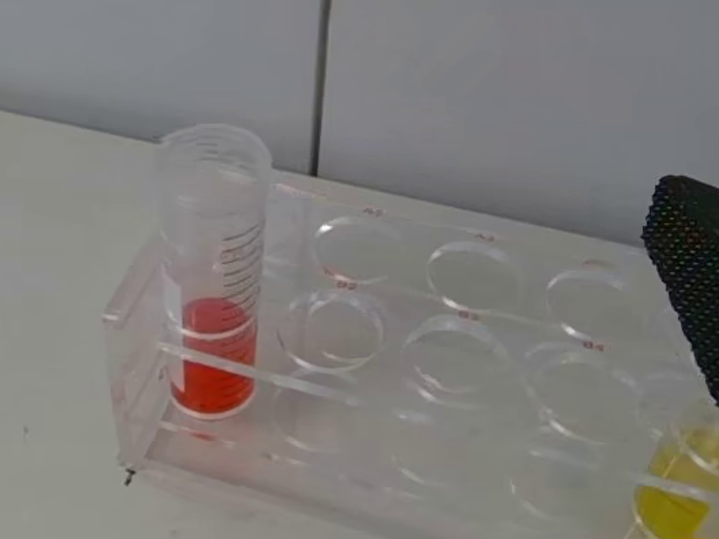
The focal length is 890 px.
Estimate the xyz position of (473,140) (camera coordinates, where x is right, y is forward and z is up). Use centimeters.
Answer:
(5.0, 40.8, 5.8)

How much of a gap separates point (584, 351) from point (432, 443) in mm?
65

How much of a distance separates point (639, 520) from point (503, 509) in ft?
0.134

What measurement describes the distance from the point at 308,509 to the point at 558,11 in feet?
0.705

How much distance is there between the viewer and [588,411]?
30.7cm

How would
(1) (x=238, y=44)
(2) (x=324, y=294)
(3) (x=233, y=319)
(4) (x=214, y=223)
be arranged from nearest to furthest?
(4) (x=214, y=223)
(3) (x=233, y=319)
(2) (x=324, y=294)
(1) (x=238, y=44)

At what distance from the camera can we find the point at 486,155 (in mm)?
411

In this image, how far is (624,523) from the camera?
0.932 feet

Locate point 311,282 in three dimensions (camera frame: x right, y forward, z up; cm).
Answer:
(-1.8, 31.1, -0.4)

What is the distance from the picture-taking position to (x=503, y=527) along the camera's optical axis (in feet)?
0.962

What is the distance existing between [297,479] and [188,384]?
56 mm

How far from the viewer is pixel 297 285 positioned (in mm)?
312

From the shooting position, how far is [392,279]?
30.7 cm

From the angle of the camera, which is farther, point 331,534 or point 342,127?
point 342,127

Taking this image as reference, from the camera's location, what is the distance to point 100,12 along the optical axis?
400mm

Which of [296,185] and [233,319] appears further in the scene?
[296,185]

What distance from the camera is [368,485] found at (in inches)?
11.64
